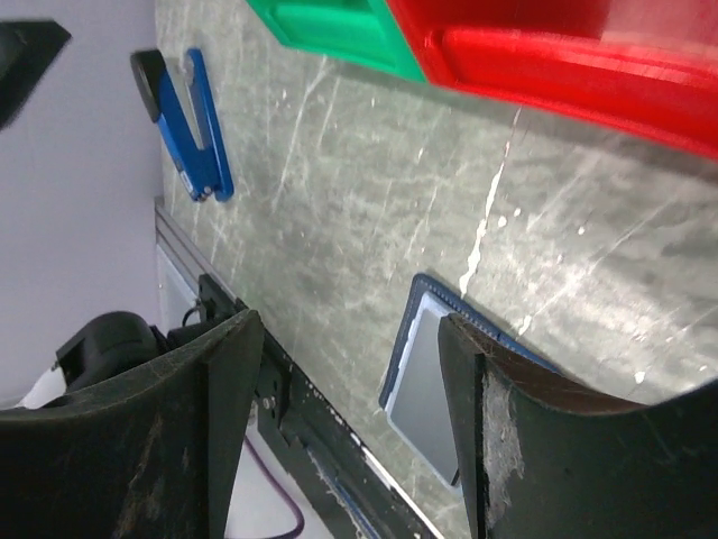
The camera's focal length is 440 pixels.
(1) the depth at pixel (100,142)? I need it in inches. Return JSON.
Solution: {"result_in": 21.6}
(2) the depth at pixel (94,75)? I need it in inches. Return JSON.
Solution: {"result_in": 20.2}
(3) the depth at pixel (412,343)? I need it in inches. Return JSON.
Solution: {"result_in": 9.5}
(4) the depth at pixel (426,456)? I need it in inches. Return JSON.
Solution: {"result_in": 9.9}
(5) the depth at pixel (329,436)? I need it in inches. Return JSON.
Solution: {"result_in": 14.0}
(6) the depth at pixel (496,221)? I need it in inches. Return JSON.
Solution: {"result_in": 7.9}
